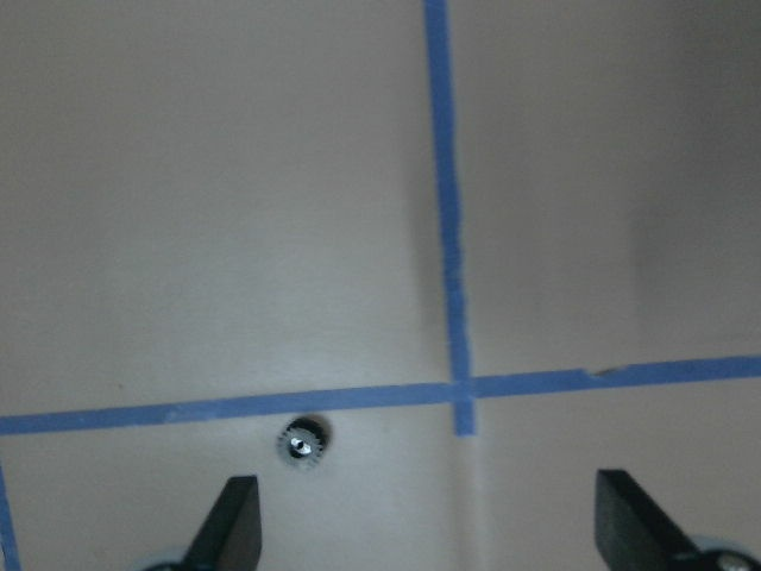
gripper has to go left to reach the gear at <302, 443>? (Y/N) Y.
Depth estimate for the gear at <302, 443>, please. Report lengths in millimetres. 259
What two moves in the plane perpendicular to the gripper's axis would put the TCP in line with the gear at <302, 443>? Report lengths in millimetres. left: 50, down: 27
